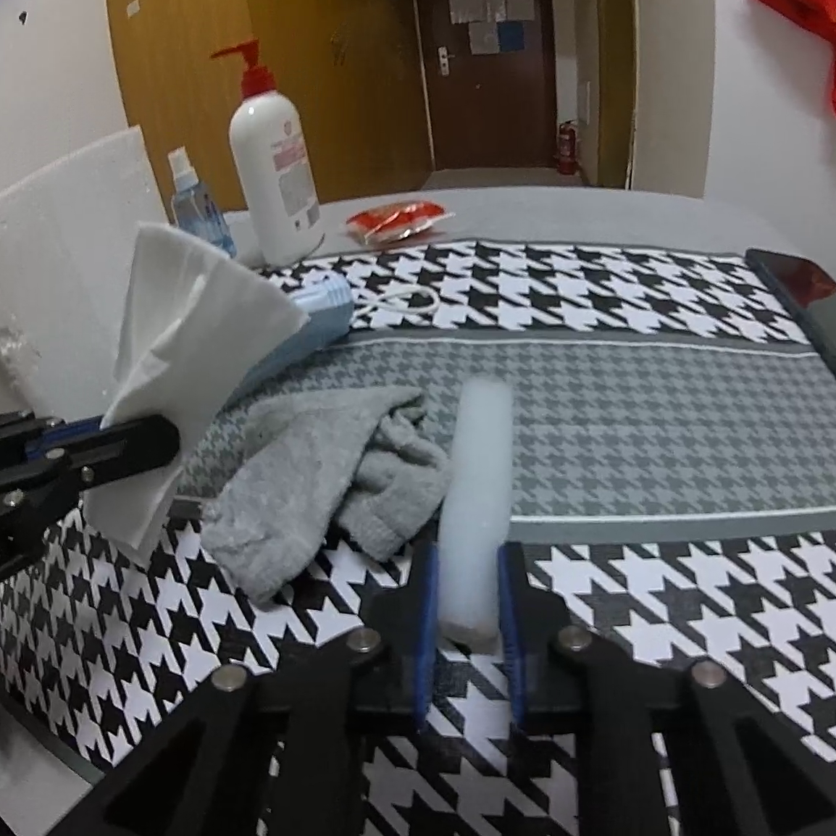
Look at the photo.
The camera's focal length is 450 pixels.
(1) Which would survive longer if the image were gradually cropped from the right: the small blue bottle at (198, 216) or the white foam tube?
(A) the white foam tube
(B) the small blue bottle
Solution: B
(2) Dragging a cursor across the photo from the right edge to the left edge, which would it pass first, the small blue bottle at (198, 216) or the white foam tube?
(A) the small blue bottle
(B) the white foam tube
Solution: B
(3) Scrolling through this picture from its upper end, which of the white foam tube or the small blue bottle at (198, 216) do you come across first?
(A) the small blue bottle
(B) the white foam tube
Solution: A
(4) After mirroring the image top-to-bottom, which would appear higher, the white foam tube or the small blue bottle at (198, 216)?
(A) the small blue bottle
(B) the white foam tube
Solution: B
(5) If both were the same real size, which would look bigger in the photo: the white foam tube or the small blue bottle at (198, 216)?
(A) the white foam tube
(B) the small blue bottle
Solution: A
